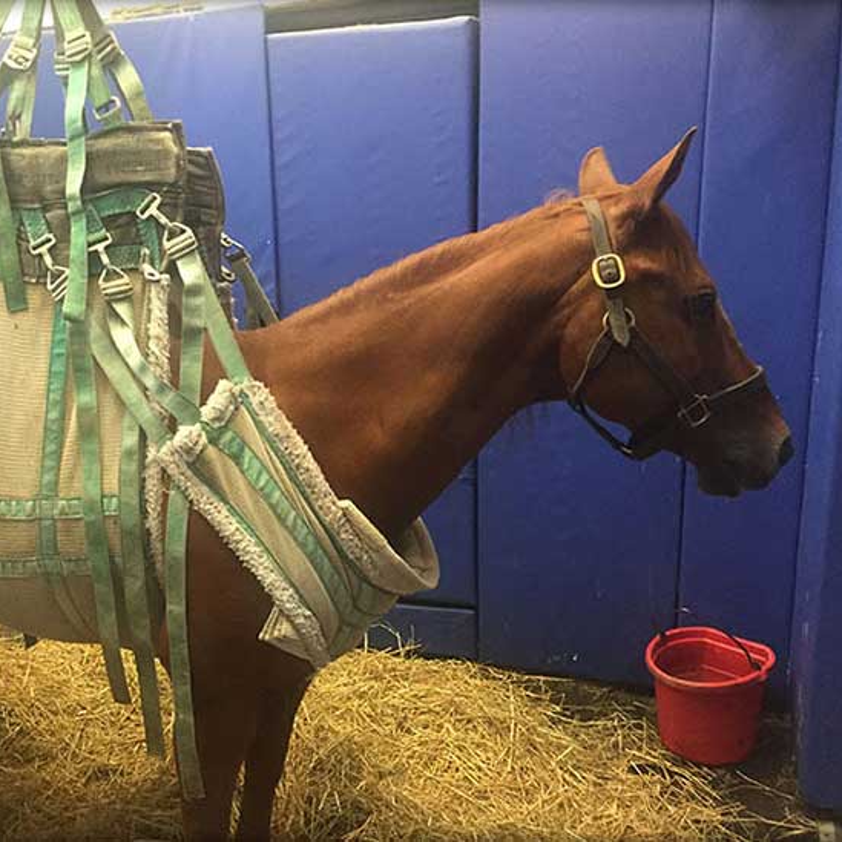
**If I drew a straight line from the chestnut horse at <387, 440> to point <135, 275>, how long would it be in m? Reply in plain English.**
Roughly 0.6 m in a straight line.

**Could you work out the distance between point <345, 11> and the green webbing strap at <178, 528> in m? Reply in plain English.**
2.1 m or so.

**The green webbing strap at <178, 528> and point <345, 11>: which is further from the camera? Reply in plain English.**
That would be point <345, 11>.

**Measured from the camera, is point <457, 3> farther than point <646, 259>? Yes or no?**
yes

**Estimate the true distance between point <646, 259> and point <457, 3>. Measure in m. Reply in plain English.**
I get 1.7 m.

**Give the depth of the chestnut horse relative to the camera. Measure in m. Reply in plain English.**
It's 2.3 m away.

